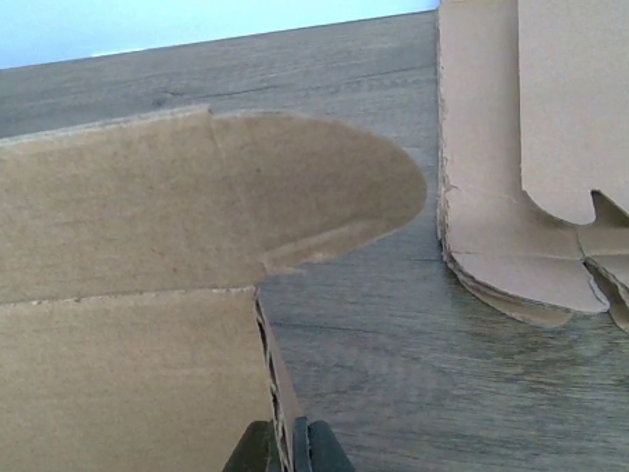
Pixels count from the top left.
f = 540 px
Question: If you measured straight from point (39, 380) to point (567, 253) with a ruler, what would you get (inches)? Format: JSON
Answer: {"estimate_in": 8.7}

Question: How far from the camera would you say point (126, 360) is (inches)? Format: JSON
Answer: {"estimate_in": 4.5}

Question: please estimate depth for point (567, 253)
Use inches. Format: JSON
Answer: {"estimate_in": 9.8}

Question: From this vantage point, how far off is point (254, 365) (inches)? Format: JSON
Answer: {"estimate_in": 4.4}

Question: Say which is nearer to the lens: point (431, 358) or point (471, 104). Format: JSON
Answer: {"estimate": "point (431, 358)"}

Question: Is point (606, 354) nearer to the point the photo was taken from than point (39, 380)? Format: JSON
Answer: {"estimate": false}

